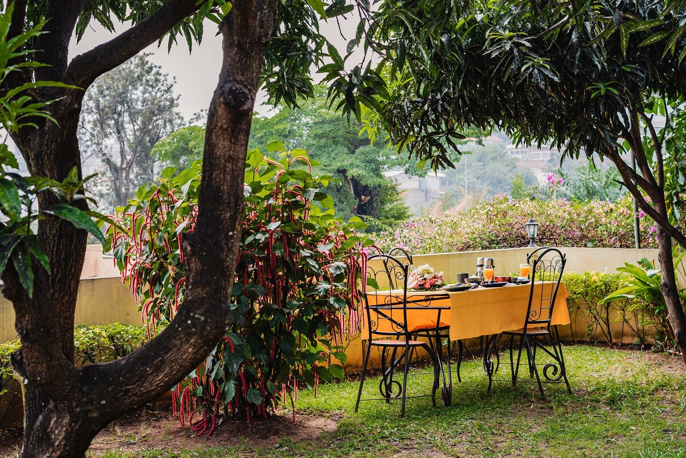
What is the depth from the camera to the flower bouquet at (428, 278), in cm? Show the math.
Edge pixels: (407, 279), (444, 279)
Physical size across the line of sight ≈ 25.7 cm
Apparent size = 444 - 407 = 37 px
Focal length ≈ 620 px
Distance = focal length * physical size / apparent size = 620 * 25.7 / 37 = 430.6 cm
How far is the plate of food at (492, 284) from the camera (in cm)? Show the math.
Edge pixels: (481, 285), (507, 283)
Physical size across the line of sight ≈ 19.4 cm
Apparent size = sqrt((507 - 481)^2 + (285 - 283)^2) = 26 px
Distance = focal length * physical size / apparent size = 620 * 19.4 / 26 = 462.6 cm
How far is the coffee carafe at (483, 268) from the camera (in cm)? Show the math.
Edge pixels: (485, 257), (485, 280)
Physical size across the line of sight ≈ 18.7 cm
Apparent size = 280 - 257 = 23 px
Distance = focal length * physical size / apparent size = 620 * 18.7 / 23 = 504.1 cm
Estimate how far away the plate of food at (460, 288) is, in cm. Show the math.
Edge pixels: (440, 288), (476, 285)
Physical size across the line of sight ≈ 24.9 cm
Apparent size = sqrt((476 - 440)^2 + (288 - 285)^2) = 36 px
Distance = focal length * physical size / apparent size = 620 * 24.9 / 36 = 428.8 cm
